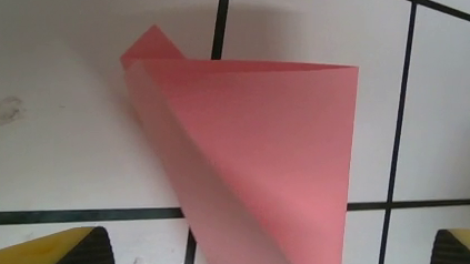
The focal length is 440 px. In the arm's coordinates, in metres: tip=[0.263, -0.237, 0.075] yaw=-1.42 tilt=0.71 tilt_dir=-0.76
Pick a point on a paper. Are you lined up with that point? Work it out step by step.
Paper: pixel (249, 135)
Spot straight below the gripper: (169, 185)
Error right in the picture: about 0.019 m
Error up in the picture: about 0.016 m
Picture right, in the arm's axes = (cos(yaw), sin(yaw)) = (cos(-1.42), sin(-1.42)) = (0.150, -0.989)
Picture up, in the arm's axes = (-sin(yaw), cos(yaw)) = (0.989, 0.150)
Move = error right * picture right + error up * picture up = 0.019 * (0.150, -0.989) + 0.016 * (0.989, 0.150) = (0.019, -0.016) m
Goal = tip + move = (0.263, -0.237) + (0.019, -0.016) = (0.282, -0.253) m
Distance to move = sqrt(0.019^2 + (-0.016)^2) = 0.025 m
Lined up (within 0.02 m)? 0.025 >= 0.02, so no
